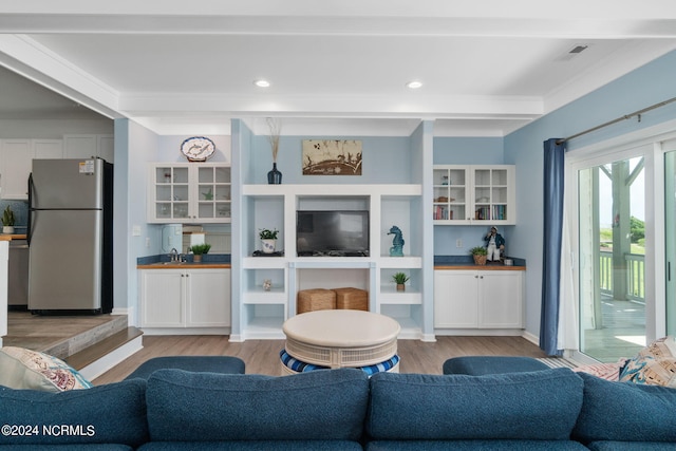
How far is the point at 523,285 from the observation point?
4.27m

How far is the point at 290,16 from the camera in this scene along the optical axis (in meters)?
2.02

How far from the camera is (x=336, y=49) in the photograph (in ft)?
9.30

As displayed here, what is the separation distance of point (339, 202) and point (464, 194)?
62.9 inches

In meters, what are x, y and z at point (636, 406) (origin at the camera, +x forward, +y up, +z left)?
(1.08, -0.53, -0.88)

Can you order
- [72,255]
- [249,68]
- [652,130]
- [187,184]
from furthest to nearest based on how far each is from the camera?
1. [187,184]
2. [72,255]
3. [249,68]
4. [652,130]

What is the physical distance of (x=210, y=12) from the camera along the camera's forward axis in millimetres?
2000

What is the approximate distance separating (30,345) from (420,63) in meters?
3.85

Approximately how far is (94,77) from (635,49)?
4518mm

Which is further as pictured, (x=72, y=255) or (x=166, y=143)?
(x=166, y=143)

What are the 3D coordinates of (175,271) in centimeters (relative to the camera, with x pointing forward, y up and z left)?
(425, -54, 188)

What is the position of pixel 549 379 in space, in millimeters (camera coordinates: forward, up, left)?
(1122, -473, -649)

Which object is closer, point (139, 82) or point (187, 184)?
point (139, 82)

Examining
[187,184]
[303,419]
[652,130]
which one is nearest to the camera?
[303,419]

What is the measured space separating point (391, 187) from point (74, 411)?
3.55 meters

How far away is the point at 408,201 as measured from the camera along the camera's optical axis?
4.78m

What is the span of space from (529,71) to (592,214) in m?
1.44

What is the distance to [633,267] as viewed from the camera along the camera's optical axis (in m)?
2.93

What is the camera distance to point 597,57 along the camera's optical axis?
2.96 m

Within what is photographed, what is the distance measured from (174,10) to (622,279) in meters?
3.79

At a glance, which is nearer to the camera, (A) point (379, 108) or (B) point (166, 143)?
(A) point (379, 108)

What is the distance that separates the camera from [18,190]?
4531mm

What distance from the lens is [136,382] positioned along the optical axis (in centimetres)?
113
